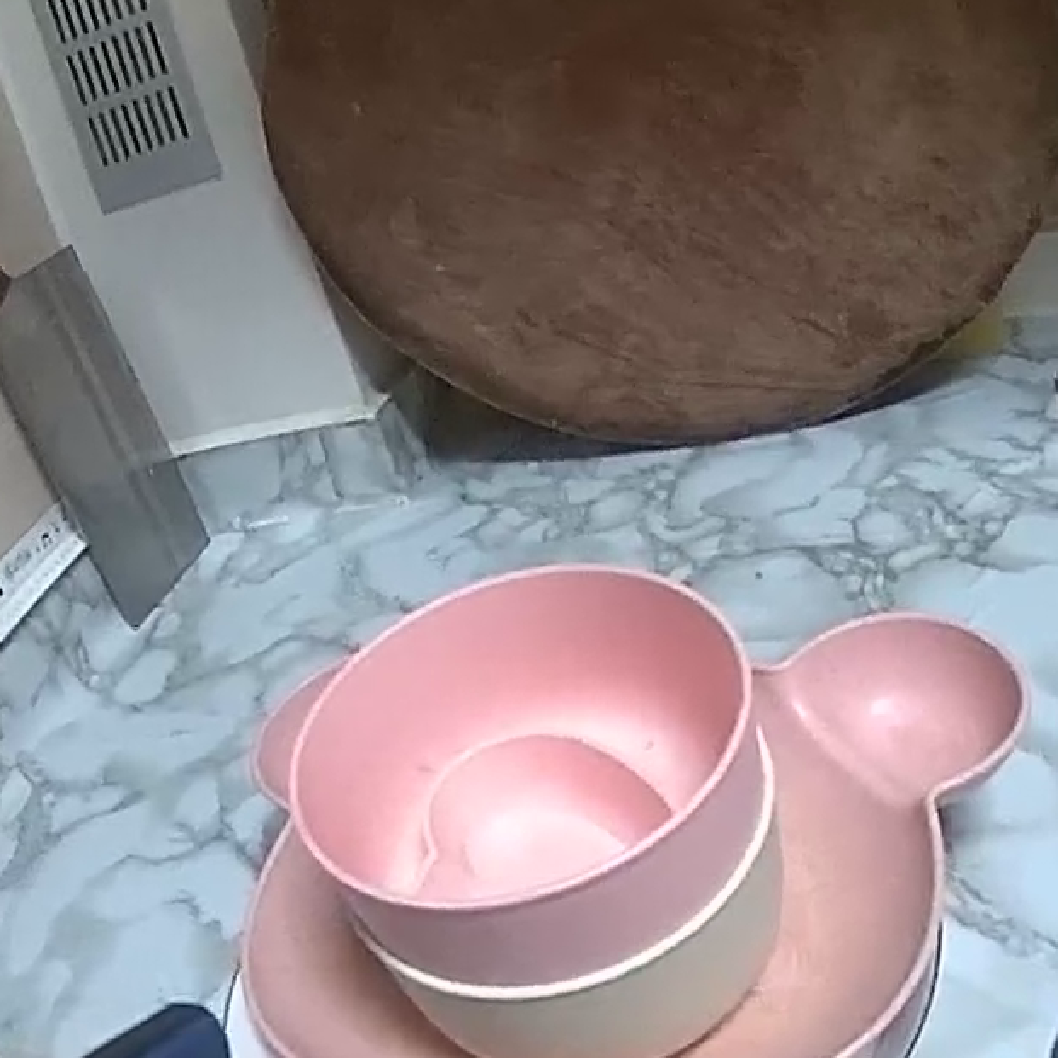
Does the pink bowl at pixel (525, 781) stretch wider than 26 centimeters? Answer yes or no.
Answer: No.
Is the white bowl at pixel (621, 1019) or the pink bowl at pixel (525, 781) the nearer one?
Answer: white bowl
